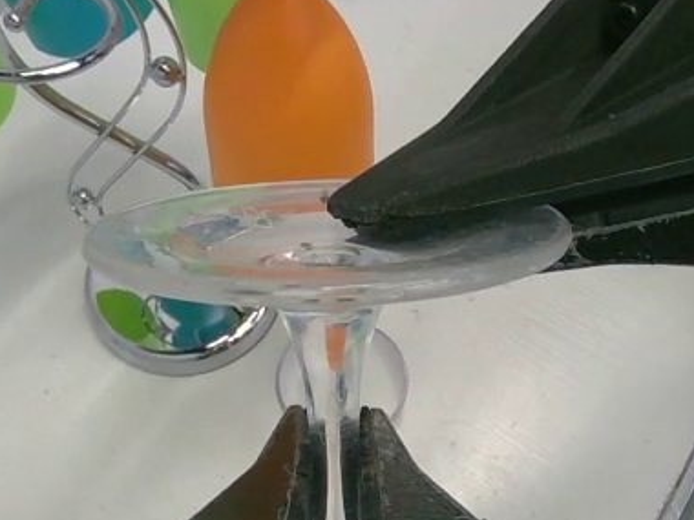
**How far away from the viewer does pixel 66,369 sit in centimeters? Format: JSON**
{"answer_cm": 51.0}

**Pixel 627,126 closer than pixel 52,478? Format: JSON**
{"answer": true}

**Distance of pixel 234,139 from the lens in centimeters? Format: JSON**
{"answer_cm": 31.6}

